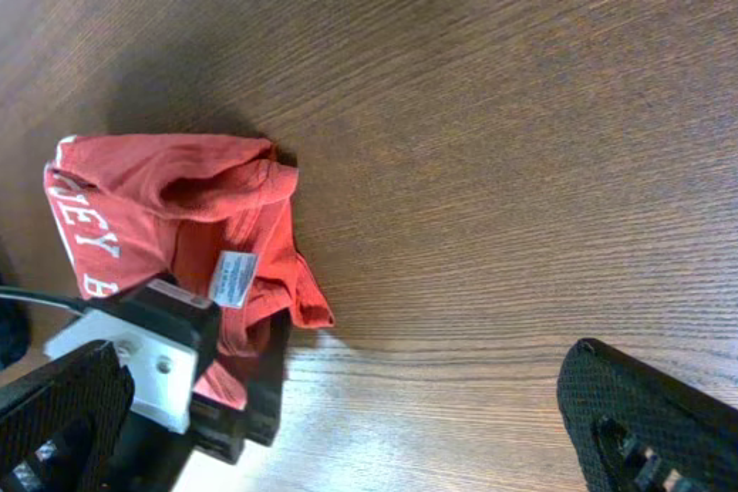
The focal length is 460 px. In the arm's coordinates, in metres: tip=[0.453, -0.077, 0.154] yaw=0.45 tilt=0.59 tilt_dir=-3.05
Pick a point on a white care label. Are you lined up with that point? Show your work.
White care label: at (233, 272)
Going straight down, the gripper lands at: (521, 260)
Offset right in the picture ≈ -0.158 m
Offset up in the picture ≈ -0.020 m
Picture right, in the arm's axes = (cos(yaw), sin(yaw)) = (cos(0.45), sin(0.45)) = (0.900, 0.435)
Picture up, in the arm's axes = (-sin(yaw), cos(yaw)) = (-0.435, 0.900)
Move = offset right · picture right + offset up · picture up = -0.158 · (0.900, 0.435) + (-0.020) · (-0.435, 0.900) = (-0.134, -0.087) m
New position = tip + move = (0.453, -0.077) + (-0.134, -0.087) = (0.319, -0.164) m
Length of the move = √((-0.134)² + (-0.087)²) = 0.160 m
Lined up (within 0.02 m)? 0.160 ≥ 0.02, so no
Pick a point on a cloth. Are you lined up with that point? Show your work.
Cloth: at (165, 199)
Going straight down, the gripper lands at: (521, 260)
Offset right in the picture ≈ -0.191 m
Offset up in the picture ≈ 0.023 m
Picture right, in the arm's axes = (cos(yaw), sin(yaw)) = (cos(0.45), sin(0.45)) = (0.900, 0.435)
Picture up, in the arm's axes = (-sin(yaw), cos(yaw)) = (-0.435, 0.900)
Move = offset right · picture right + offset up · picture up = -0.191 · (0.900, 0.435) + 0.023 · (-0.435, 0.900) = (-0.182, -0.062) m
New position = tip + move = (0.453, -0.077) + (-0.182, -0.062) = (0.271, -0.139) m
Length of the move = √((-0.182)² + (-0.062)²) = 0.192 m
Lined up (within 0.02 m)? 0.192 ≥ 0.02, so no
